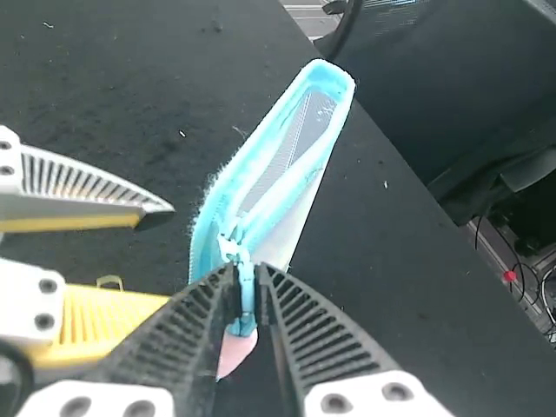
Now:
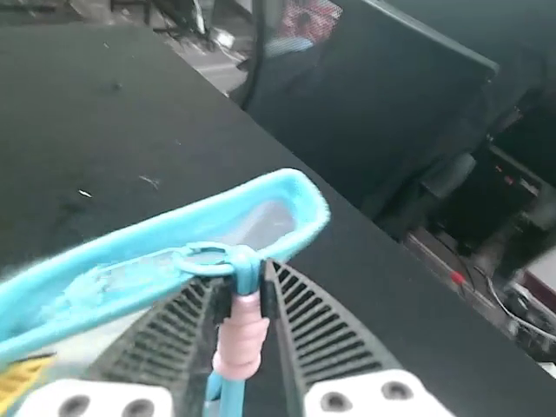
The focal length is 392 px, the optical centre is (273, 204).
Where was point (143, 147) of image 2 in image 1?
[237, 96]
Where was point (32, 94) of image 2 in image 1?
[143, 26]
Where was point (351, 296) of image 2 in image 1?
[409, 279]
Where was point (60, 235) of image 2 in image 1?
[157, 169]
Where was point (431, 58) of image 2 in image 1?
[548, 48]
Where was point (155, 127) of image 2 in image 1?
[250, 77]
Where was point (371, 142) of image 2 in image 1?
[459, 124]
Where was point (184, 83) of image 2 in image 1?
[283, 34]
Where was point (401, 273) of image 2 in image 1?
[463, 266]
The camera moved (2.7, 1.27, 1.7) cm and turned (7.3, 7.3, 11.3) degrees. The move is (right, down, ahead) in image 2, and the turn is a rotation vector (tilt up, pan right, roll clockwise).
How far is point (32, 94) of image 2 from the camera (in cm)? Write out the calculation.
Match in image 1: (143, 26)
Lens distortion: small
Without the rotation = (143, 26) rotated by (-7.3, -7.3, -11.3) degrees = (64, 108)
Shift in x = 64 − 32 = 32 px
Pixels from centre = 64 − 273 = -209 px
Depth = (focal length × move right − pixels from centre × move ahead) ÷ shift = (392 × 2.7 − (-209) × 1.7) ÷ 32 = (1058.4 − (-355.3)) ÷ 32 = 1413.7 ÷ 32 = 44.2 cm
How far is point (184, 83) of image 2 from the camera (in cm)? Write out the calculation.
Match in image 1: (283, 34)
Lens distortion: small
Without the rotation = (283, 34) rotated by (-7.3, -7.3, -11.3) degrees = (206, 95)
Shift in x = 206 − 184 = 22 px
Pixels from centre = 206 − 273 = -67 px
Depth = (focal length × move right − pixels from centre × move ahead) ÷ shift = (392 × 2.7 − (-67) × 1.7) ÷ 22 = (1058.4 − (-113.9)) ÷ 22 = 1172.3 ÷ 22 = 53.3 cm
